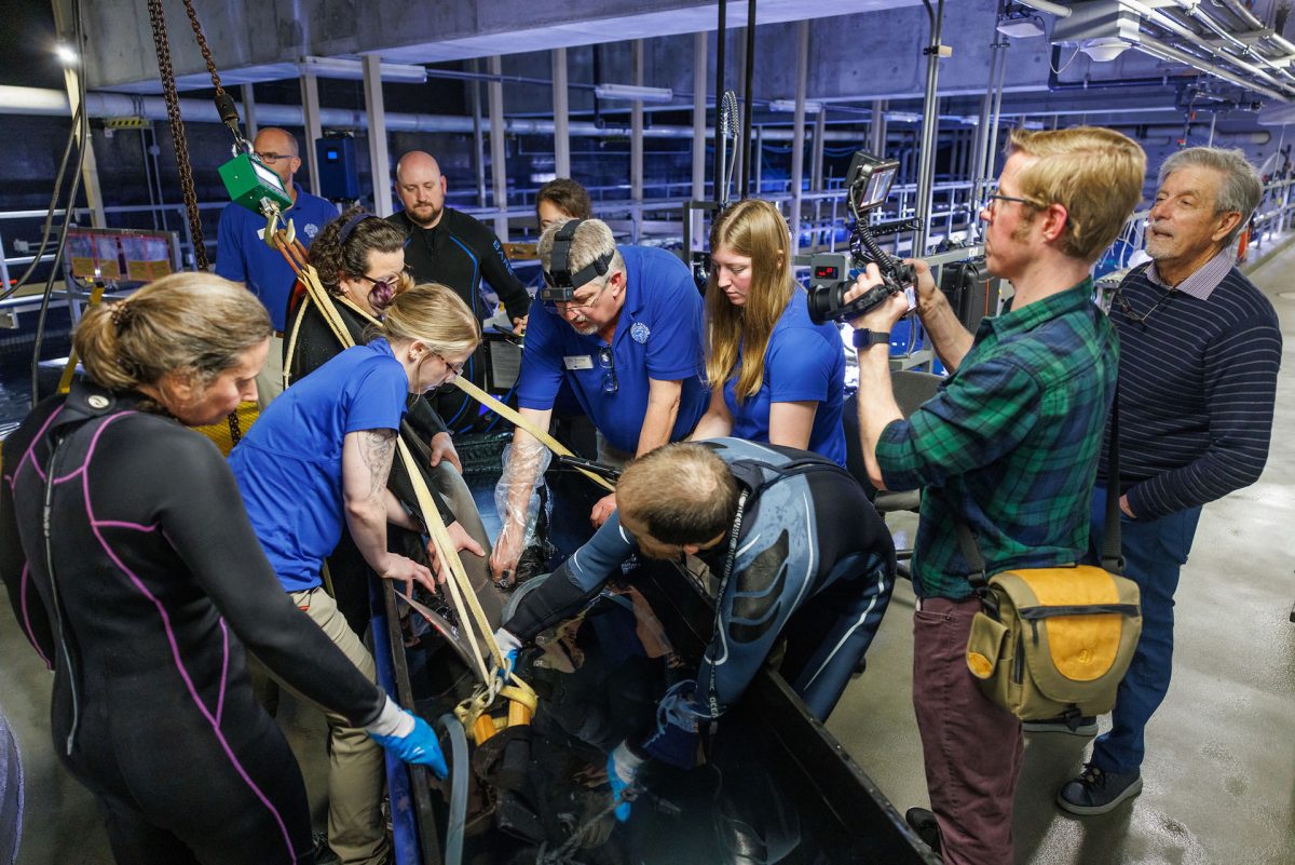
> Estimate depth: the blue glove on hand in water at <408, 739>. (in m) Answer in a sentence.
The depth is 1.53 m.
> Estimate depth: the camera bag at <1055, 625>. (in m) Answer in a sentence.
The depth is 1.51 m.
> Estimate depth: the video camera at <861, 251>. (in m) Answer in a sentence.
The depth is 1.86 m.
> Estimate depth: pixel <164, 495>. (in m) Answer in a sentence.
The depth is 1.30 m.
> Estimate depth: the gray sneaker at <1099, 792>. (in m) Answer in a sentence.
The depth is 2.27 m.
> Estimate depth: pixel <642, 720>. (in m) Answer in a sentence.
The depth is 1.71 m.
